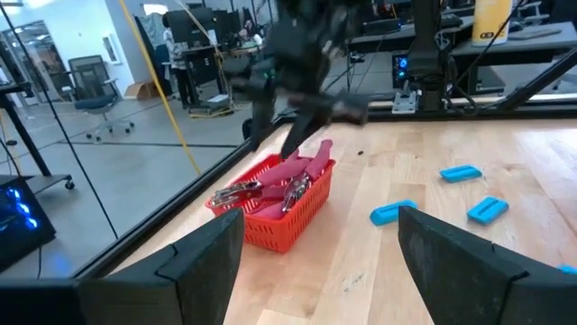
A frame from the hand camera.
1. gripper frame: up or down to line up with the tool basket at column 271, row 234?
Shift down.
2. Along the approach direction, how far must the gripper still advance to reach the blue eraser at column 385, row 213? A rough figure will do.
22cm in the pointing direction.
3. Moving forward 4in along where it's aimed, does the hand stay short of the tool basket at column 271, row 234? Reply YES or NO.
YES
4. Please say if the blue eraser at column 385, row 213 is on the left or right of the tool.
right
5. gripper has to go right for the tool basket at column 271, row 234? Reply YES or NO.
NO
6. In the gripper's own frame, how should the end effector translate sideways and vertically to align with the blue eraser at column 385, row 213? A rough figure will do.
Move the gripper 10cm right and 12cm down.
